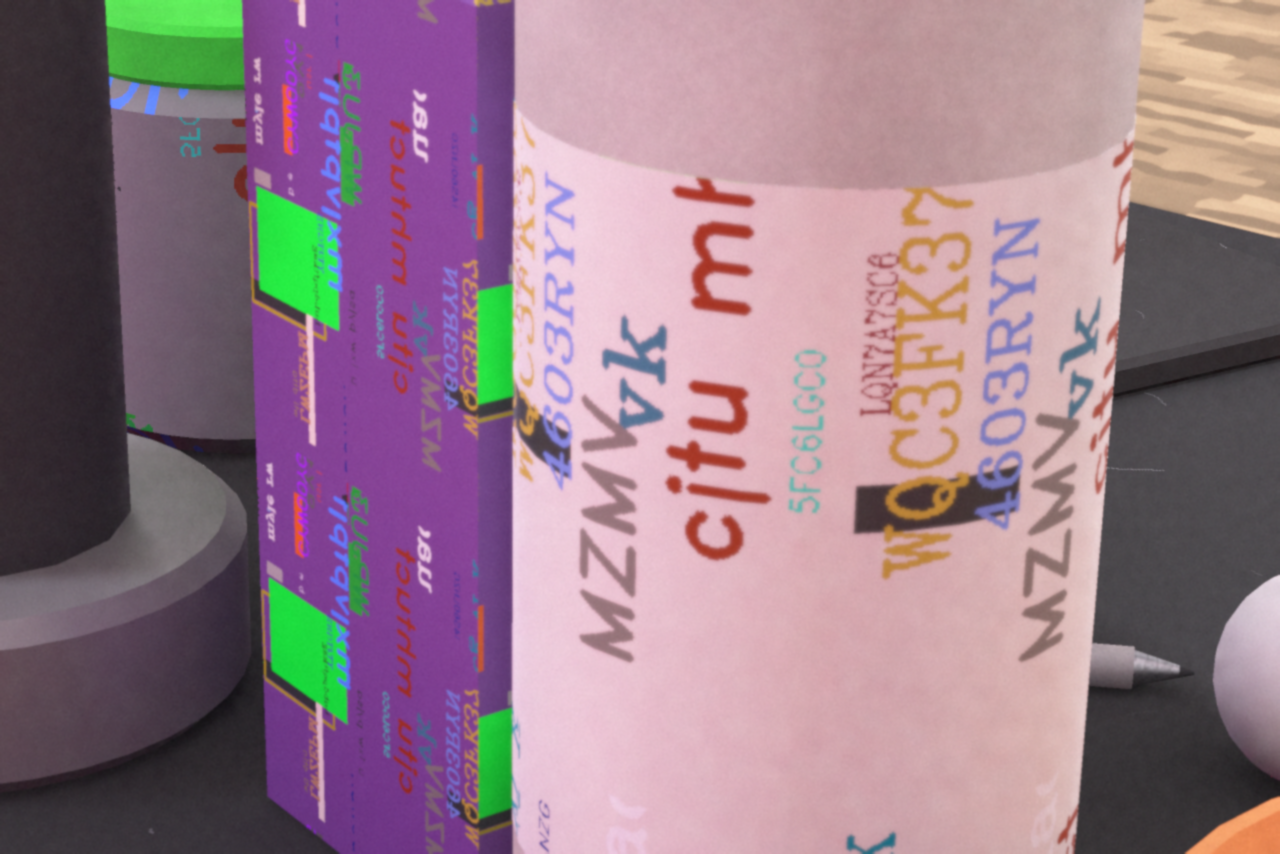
farther from camera: pixel (397, 428) or pixel (1047, 228)?
Answer:
My answer is pixel (397, 428).
Could you estimate how far pixel (253, 516) is from the camera?
Answer:
I'd say 25.9 inches.
Pixel (74, 424) — depth?
Answer:
I'd estimate 21.3 inches.
Of the two, pixel (809, 240) and pixel (498, 398), which is closest to the camera?
Answer:
Pixel (809, 240) is closest.
how far away is pixel (334, 216) from the camera in this shot
Answer:
Roughly 18.5 inches from the viewpoint.
